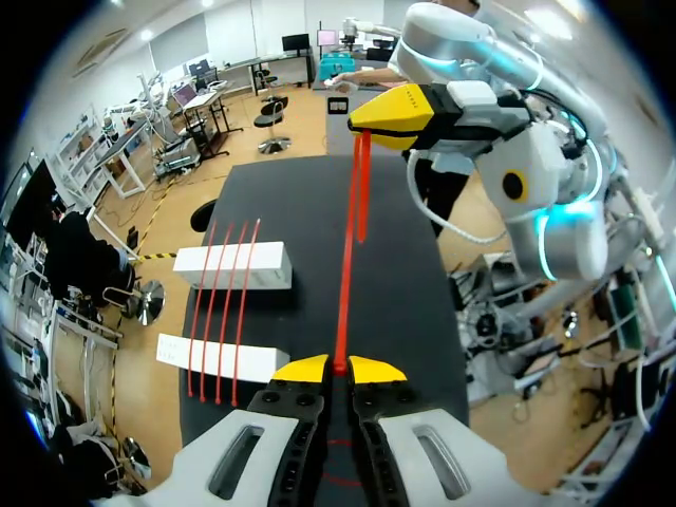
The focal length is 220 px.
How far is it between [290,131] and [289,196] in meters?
2.230

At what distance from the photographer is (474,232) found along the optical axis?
160.9 cm

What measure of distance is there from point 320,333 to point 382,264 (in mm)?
229

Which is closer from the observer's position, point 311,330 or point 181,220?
point 311,330

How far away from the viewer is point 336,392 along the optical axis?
0.407 metres

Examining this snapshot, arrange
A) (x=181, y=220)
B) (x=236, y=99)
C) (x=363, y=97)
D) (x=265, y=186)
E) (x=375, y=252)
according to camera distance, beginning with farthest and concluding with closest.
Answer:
(x=236, y=99) > (x=181, y=220) > (x=363, y=97) > (x=265, y=186) > (x=375, y=252)

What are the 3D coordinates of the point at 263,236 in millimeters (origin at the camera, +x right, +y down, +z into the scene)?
(-222, -71, 595)

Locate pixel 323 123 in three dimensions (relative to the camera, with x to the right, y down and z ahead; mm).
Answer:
(-246, -1762, 2453)

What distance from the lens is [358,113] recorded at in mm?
113

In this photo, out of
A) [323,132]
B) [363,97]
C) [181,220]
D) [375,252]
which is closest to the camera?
[375,252]

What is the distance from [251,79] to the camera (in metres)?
3.043

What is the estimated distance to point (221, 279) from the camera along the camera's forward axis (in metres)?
0.459

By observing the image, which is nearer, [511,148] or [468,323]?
[511,148]

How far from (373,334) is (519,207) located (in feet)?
1.317

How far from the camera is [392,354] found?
45.0 centimetres

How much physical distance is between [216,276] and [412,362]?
459 millimetres

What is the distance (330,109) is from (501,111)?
1.721 m

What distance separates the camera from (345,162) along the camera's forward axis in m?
0.766

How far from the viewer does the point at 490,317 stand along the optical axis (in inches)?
41.36

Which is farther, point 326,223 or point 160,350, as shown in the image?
point 326,223

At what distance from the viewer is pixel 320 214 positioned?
2.083 ft

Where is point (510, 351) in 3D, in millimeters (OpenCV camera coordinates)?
(909, 487, 890)

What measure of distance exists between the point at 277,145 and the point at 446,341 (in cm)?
237.1
